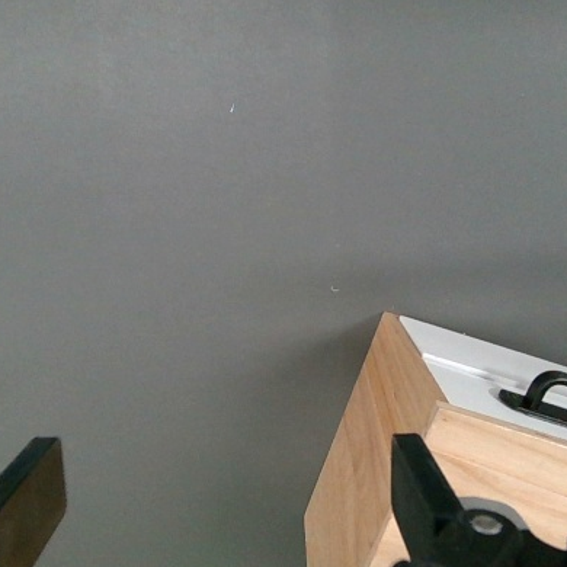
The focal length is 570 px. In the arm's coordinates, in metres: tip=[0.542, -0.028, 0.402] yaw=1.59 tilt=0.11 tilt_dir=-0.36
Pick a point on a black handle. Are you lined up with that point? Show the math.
Black handle: at (545, 380)
Where the gripper would land: (270, 244)
Error right in the picture ≈ 0.211 m
Error up in the picture ≈ -0.080 m
Picture right, in the arm's axes = (cos(yaw), sin(yaw)) = (cos(1.59), sin(1.59)) = (-0.019, 1.000)
Picture up, in the arm's axes = (-sin(yaw), cos(yaw)) = (-1.000, -0.019)
Move = error right × picture right + error up × picture up = 0.211 × (-0.019, 1.000) + (-0.080) × (-1.000, -0.019) = (0.076, 0.213) m
Goal = tip + move = (0.542, -0.028) + (0.076, 0.213) = (0.618, 0.185) m
Length of the move = √(0.076² + 0.213²) = 0.226 m
Lined up (within 0.02 m)? 0.226 ≥ 0.02, so no
